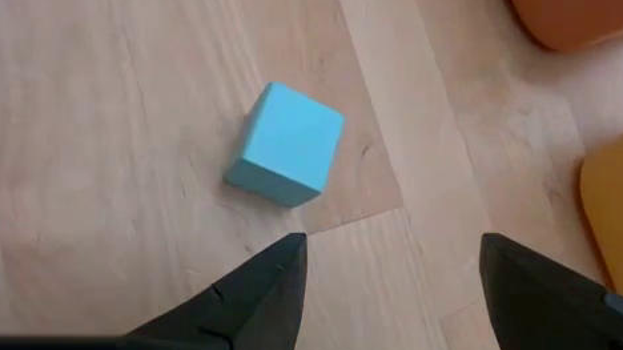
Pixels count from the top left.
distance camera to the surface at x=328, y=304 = 6 in
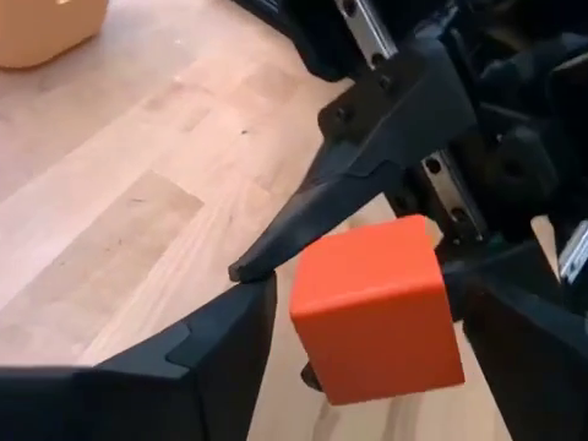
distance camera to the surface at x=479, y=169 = 5 in
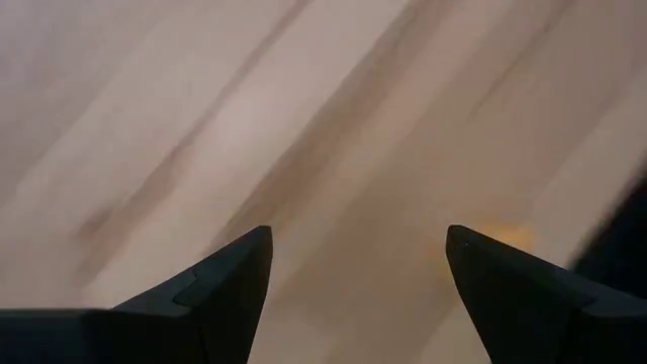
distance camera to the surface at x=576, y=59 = 8 in
